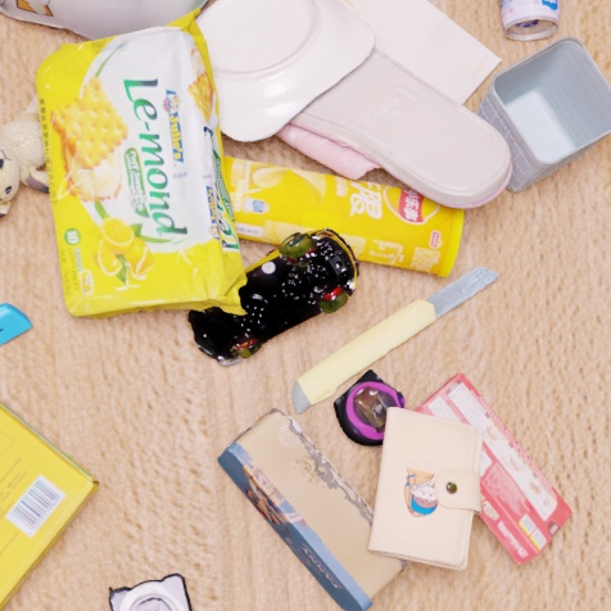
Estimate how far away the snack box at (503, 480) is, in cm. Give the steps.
Edge pixels: (432, 394), (550, 543)
Real size ≈ 15.9 cm
Apparent size = √((550 - 432)² + (543 - 394)²) = 190 px
Focal length ≈ 1180 px
Distance = focal length × real size / apparent size = 1180 × 15.9 / 190 = 98.7 cm
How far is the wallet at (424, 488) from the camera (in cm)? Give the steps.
Edge pixels: (440, 417), (417, 562)
Real size ≈ 11.5 cm
Apparent size = √((440 - 417)² + (562 - 417)²) = 147 px
Distance = focal length × real size / apparent size = 1180 × 11.5 / 147 = 92.3 cm
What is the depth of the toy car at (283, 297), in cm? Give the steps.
Edge pixels: (193, 338), (353, 253)
Real size ≈ 15.3 cm
Apparent size = √((353 - 193)² + (338 - 253)²) = 181 px
Distance = focal length × real size / apparent size = 1180 × 15.3 / 181 = 99.7 cm
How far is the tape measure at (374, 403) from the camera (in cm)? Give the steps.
Edge pixels: (390, 384), (348, 438)
Real size ≈ 5.7 cm
Apparent size = √((390 - 348)² + (438 - 384)²) = 68 px
Distance = focal length × real size / apparent size = 1180 × 5.7 / 68 = 98.9 cm
